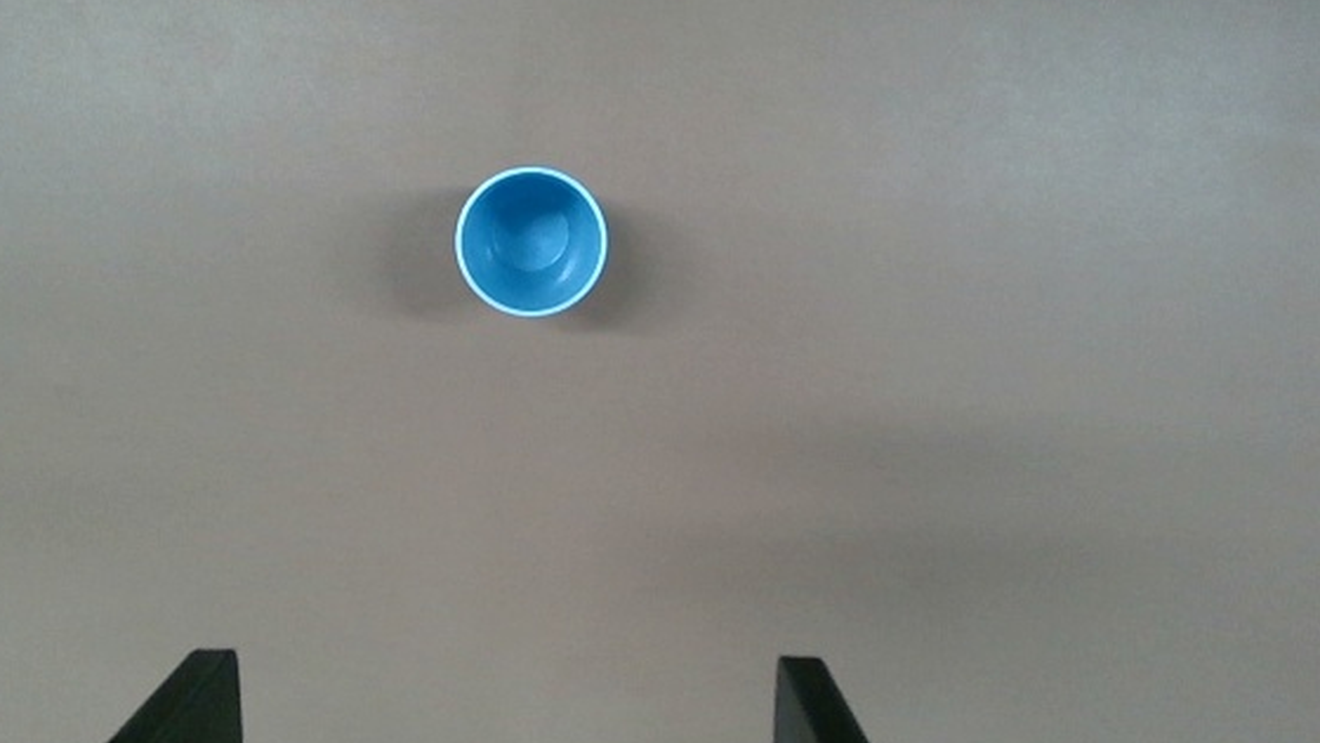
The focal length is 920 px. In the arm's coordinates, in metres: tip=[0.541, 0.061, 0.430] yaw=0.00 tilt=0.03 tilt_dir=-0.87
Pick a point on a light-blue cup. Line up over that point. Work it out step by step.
Light-blue cup: pixel (531, 232)
Going straight down, the gripper lands at: (540, 343)
Offset right in the image ~ -0.004 m
Offset up in the image ~ 0.071 m
Image right, in the arm's axes = (cos(yaw), sin(yaw)) = (cos(0.00), sin(0.00)) = (1.000, 0.000)
Image up, in the arm's axes = (-sin(yaw), cos(yaw)) = (0.000, 1.000)
Move = offset right * image right + offset up * image up = -0.004 * (1.000, 0.000) + 0.071 * (0.000, 1.000) = (-0.004, 0.071) m
Target = tip + move = (0.541, 0.061) + (-0.004, 0.071) = (0.537, 0.132) m
Length of the move = sqrt((-0.004)**2 + 0.071**2) = 0.071 m
Lined up before the move (within 0.02 m)? 0.071 >= 0.02, so no
